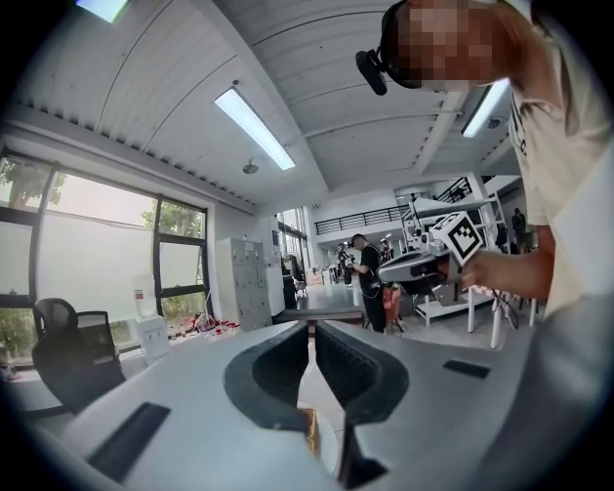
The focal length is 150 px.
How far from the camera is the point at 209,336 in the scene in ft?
5.232

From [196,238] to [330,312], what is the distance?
9.866ft

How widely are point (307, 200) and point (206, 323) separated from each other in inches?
123.02

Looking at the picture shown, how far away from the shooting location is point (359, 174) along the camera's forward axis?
2826 millimetres

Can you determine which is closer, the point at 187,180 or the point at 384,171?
the point at 187,180

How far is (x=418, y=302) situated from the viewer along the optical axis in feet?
7.714

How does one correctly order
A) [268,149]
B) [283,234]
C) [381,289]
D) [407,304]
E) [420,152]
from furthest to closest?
[283,234]
[407,304]
[420,152]
[381,289]
[268,149]

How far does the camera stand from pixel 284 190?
316.9 centimetres

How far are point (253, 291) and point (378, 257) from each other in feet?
7.184

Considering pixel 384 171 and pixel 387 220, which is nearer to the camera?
pixel 384 171

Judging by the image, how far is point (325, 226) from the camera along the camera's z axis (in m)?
5.730

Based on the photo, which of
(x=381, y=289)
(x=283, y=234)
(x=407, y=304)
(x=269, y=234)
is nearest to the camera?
(x=381, y=289)

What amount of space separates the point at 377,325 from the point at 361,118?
107.18 inches

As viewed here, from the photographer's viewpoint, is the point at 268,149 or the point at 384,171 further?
the point at 384,171

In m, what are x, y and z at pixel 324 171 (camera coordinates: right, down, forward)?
(0.334, -1.432, 2.643)

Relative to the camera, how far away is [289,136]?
1700 millimetres

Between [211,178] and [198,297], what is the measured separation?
7.030ft

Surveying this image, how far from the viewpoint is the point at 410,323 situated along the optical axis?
201.4 centimetres

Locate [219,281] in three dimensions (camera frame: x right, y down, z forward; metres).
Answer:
(-1.546, 0.632, 2.328)

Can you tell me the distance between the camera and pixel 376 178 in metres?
2.851

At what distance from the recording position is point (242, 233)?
10.609ft

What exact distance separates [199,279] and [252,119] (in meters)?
2.658

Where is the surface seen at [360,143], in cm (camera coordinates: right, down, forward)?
(82.8, -160.2, 194.2)
